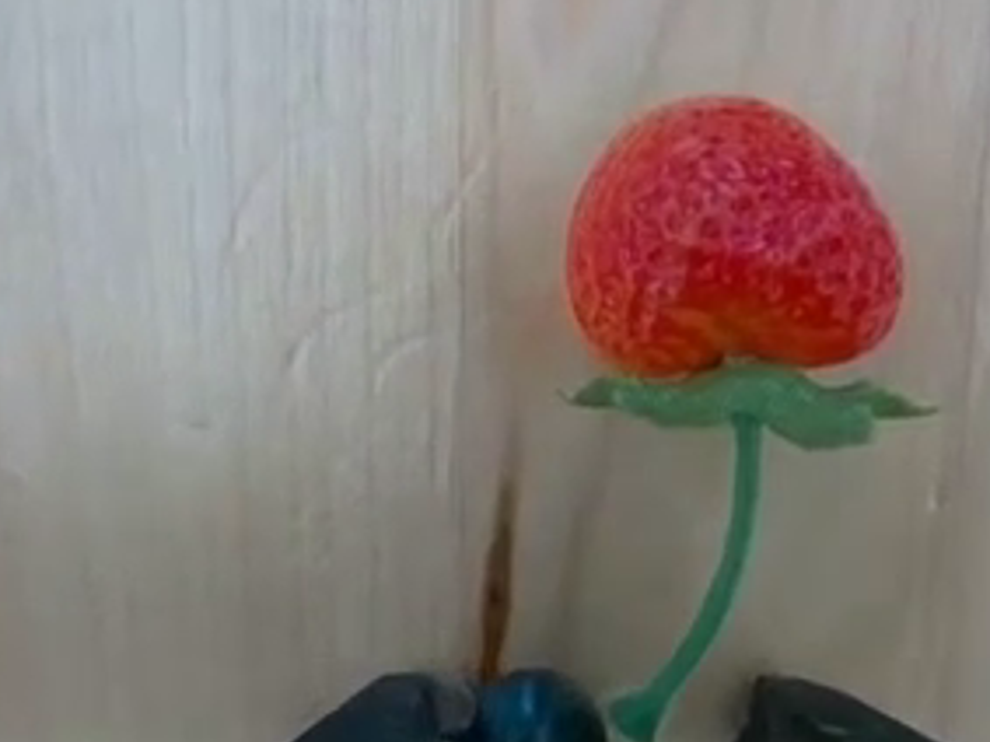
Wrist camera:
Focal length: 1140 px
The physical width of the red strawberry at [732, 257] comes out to 0.9 inches.
